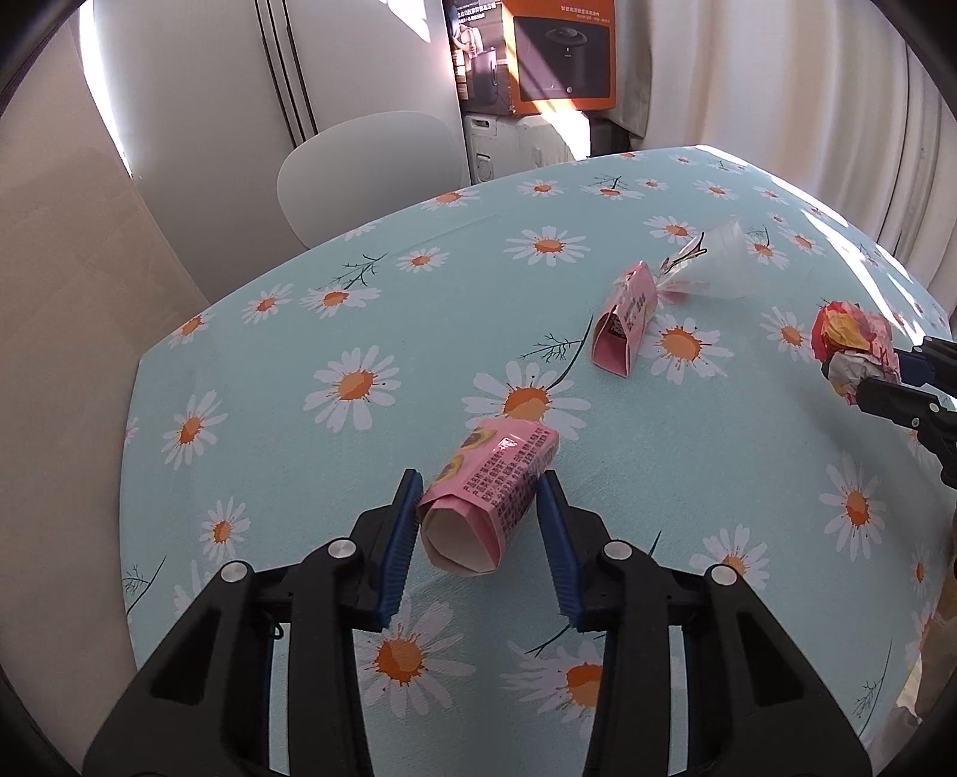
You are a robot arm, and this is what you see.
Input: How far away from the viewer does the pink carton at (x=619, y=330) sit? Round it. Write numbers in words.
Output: Seven inches
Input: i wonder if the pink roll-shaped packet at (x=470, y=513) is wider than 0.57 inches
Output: Yes
